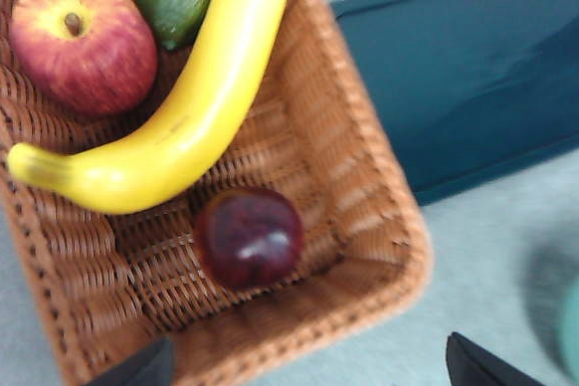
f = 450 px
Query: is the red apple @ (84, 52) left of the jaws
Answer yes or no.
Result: yes
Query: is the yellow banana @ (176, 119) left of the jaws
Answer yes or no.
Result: yes
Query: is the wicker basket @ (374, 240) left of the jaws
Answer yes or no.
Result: no
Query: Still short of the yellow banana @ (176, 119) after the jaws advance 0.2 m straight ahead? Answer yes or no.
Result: no
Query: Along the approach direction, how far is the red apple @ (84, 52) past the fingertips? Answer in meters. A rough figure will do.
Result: Looks like 0.14 m.
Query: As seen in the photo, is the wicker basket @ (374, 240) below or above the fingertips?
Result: The wicker basket @ (374, 240) appears above the fingertips in the photo.
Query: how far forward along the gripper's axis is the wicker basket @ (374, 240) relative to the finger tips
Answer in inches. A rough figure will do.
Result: 6 in more.
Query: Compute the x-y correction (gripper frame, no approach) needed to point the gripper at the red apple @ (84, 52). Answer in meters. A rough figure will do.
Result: Shift 0.11 m to the left and 0.08 m up.
